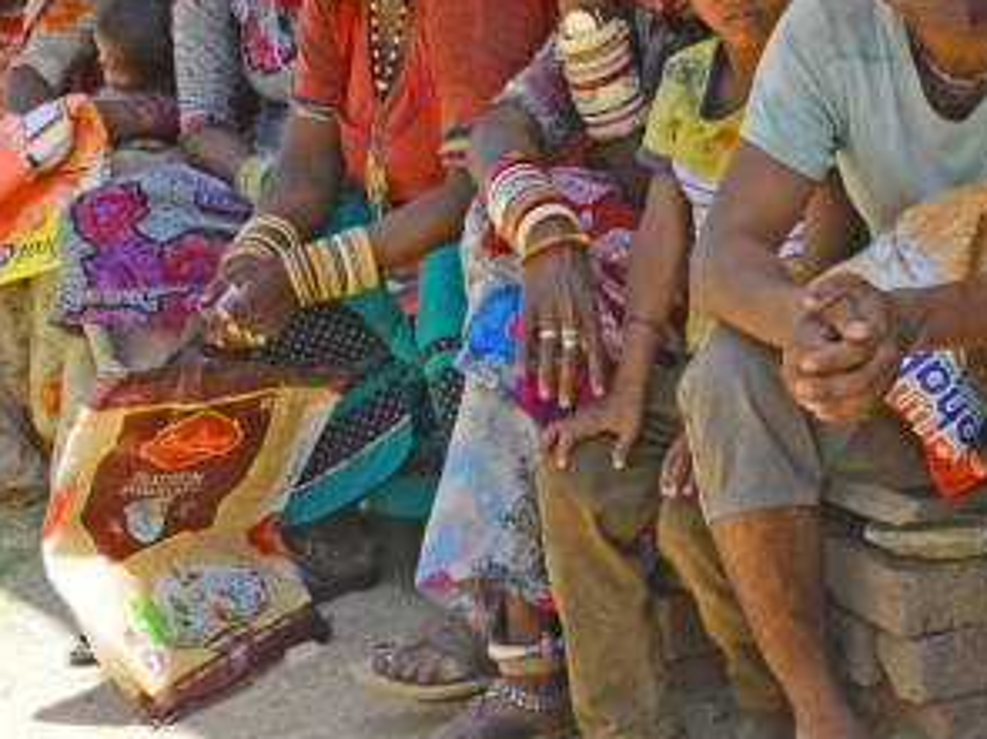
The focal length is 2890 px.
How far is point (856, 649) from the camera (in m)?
4.19
